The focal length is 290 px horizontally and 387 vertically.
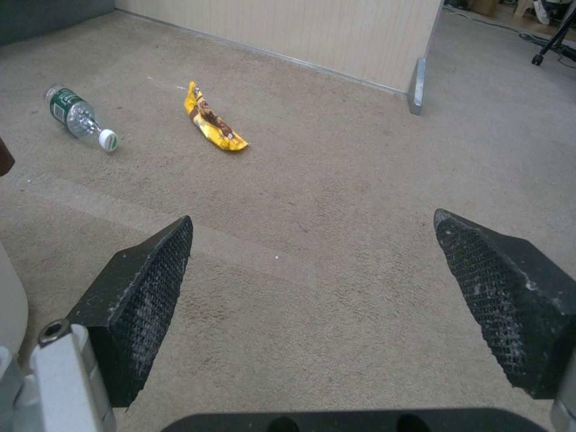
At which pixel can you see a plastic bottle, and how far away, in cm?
(78, 117), 60.3 cm

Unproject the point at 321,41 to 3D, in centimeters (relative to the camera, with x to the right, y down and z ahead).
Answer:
(12.8, -49.7, 111.9)

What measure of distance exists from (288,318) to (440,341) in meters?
0.245

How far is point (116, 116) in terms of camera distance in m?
0.712

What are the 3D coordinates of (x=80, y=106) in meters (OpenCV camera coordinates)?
(-0.433, -0.167, 0.602)

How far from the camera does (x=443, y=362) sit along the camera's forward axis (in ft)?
1.441

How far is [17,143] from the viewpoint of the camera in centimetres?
58.8

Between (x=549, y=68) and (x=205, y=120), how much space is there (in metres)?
2.327

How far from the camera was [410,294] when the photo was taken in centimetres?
51.3

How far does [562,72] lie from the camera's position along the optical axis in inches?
74.66

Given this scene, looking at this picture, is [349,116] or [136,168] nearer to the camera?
[136,168]

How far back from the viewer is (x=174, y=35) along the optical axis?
1.126 m

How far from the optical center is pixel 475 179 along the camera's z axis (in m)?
0.833

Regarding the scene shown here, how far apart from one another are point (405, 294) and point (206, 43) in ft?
3.306

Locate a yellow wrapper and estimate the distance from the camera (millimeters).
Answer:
(213,120), 711 millimeters

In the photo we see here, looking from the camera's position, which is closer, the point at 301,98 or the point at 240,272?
the point at 240,272

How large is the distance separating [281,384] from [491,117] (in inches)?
49.27

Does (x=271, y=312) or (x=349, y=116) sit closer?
(x=271, y=312)

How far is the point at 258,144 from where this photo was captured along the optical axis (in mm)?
740
